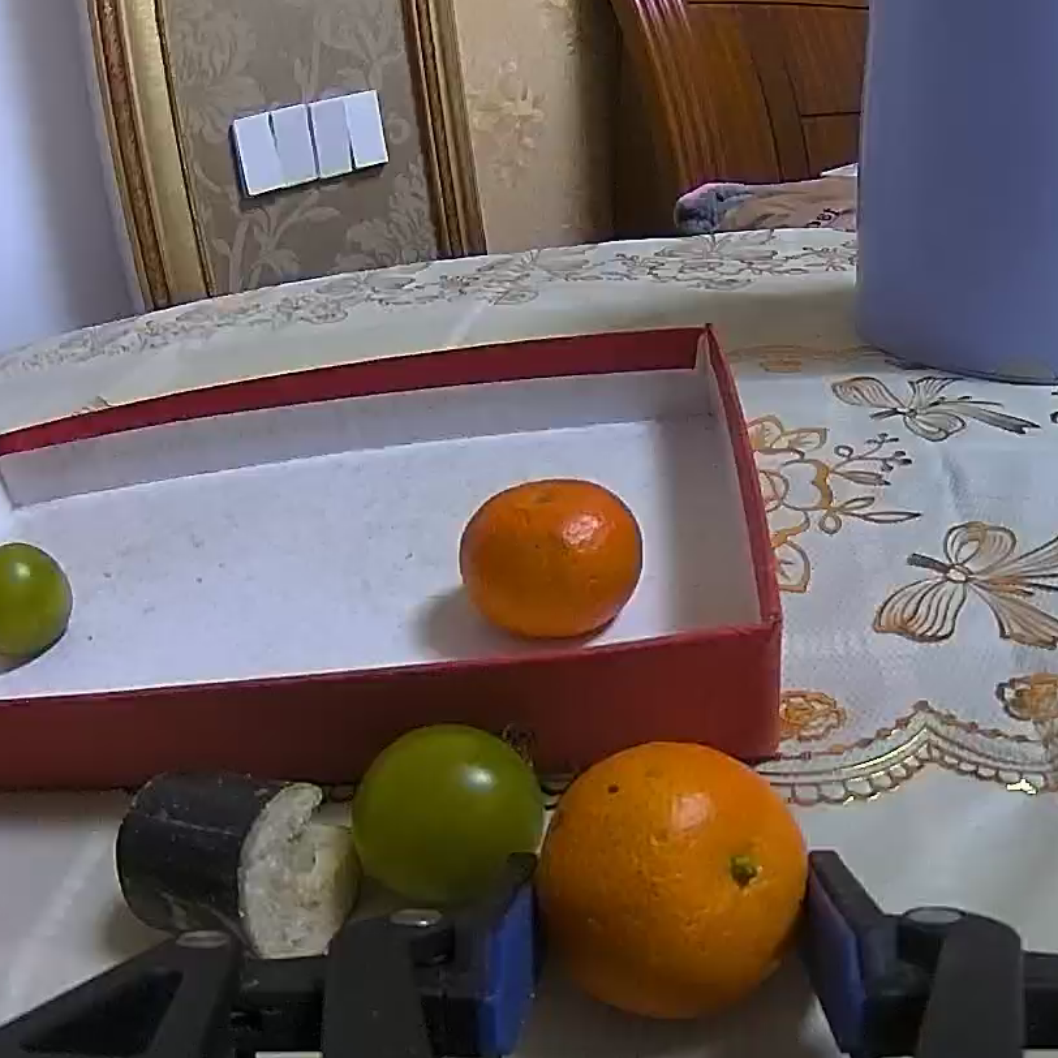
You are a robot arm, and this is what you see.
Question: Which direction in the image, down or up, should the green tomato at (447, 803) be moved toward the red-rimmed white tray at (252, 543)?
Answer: up

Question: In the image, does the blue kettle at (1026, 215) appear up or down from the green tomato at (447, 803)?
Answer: up

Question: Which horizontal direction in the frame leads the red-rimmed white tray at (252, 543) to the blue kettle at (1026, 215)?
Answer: right

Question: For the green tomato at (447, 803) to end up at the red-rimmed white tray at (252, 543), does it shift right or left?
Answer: left

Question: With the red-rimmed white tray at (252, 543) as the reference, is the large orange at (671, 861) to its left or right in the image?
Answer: right

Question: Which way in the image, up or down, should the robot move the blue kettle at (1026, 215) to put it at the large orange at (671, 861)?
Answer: down

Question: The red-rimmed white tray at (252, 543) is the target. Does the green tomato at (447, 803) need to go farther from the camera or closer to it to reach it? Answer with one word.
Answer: farther

